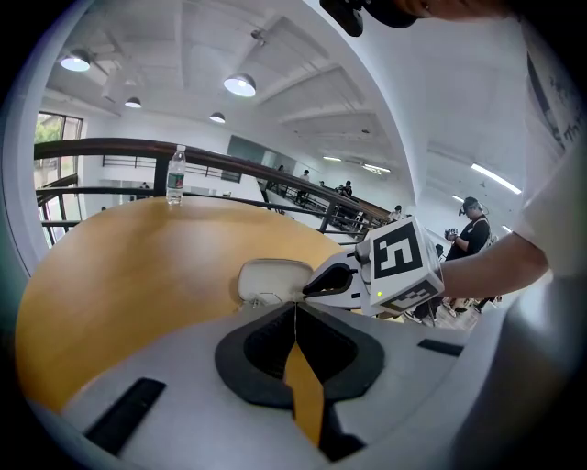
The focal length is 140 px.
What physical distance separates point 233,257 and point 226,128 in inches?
192.12

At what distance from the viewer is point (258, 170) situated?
28.07 inches

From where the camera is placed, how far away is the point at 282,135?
429.0 centimetres

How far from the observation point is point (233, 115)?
3.161 metres

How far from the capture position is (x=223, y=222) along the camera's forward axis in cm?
43.6

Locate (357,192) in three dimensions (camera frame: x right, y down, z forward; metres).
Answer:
(2.404, -1.576, 4.885)

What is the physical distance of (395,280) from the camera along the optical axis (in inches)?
4.21

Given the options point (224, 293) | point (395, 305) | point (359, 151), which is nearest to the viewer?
point (395, 305)

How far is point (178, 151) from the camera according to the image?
36.8 cm

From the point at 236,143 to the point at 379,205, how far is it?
17.635 ft

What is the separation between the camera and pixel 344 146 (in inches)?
165.00

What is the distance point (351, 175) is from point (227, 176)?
14.774 feet

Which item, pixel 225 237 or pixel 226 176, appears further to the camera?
pixel 226 176

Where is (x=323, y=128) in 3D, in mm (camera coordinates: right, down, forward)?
(928, -3303, 3717)

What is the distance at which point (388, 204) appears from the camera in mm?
4494

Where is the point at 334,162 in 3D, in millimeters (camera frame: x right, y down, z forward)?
(1612, -2863, 5058)

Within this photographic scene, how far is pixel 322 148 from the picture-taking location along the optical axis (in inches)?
186.17

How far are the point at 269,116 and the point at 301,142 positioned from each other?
154.4 cm

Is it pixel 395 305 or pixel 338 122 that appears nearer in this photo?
pixel 395 305

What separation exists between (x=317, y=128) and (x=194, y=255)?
4.987 m

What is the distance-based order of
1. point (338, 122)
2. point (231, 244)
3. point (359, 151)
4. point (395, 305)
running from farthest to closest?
point (359, 151) → point (338, 122) → point (231, 244) → point (395, 305)

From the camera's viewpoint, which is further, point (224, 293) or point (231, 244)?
point (231, 244)

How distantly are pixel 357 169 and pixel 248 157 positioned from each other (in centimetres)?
399.8
